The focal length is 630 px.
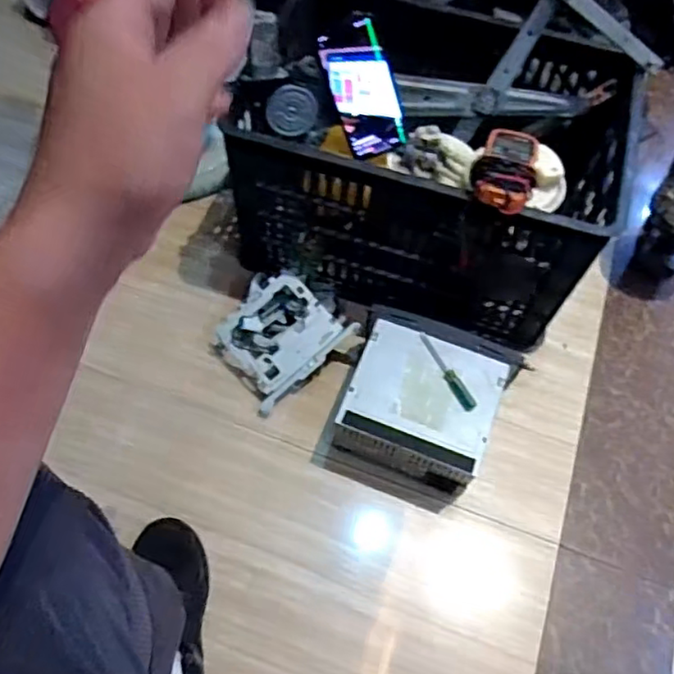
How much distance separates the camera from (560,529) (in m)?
0.820

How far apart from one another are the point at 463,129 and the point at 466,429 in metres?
0.450

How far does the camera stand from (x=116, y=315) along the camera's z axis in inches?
40.12

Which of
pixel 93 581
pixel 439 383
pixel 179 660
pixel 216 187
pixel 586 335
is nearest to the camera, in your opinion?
pixel 93 581

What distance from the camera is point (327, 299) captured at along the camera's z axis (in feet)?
3.146

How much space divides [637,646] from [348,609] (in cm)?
35.2

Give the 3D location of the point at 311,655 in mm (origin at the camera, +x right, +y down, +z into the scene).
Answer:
(-31, 377, 748)

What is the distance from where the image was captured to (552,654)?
2.449 ft

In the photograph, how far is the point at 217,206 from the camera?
44.20 inches

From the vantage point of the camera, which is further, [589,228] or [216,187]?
[216,187]

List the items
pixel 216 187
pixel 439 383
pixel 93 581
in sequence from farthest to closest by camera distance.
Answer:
1. pixel 216 187
2. pixel 439 383
3. pixel 93 581

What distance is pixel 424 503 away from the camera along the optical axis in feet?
2.729

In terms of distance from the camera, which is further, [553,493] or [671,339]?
[671,339]

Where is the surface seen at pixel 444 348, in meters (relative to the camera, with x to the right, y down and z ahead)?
(0.141, 0.014, 0.826)

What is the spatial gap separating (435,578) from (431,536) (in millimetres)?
50

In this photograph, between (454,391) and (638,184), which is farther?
(638,184)

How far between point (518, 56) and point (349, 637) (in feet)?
2.533

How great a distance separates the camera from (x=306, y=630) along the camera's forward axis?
2.496 ft

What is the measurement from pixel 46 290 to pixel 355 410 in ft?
1.846

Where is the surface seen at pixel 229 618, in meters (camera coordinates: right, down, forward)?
(-0.127, 0.334, 0.749)

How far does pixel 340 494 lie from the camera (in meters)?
0.832

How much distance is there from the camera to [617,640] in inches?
30.15

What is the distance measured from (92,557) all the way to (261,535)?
1.479 ft
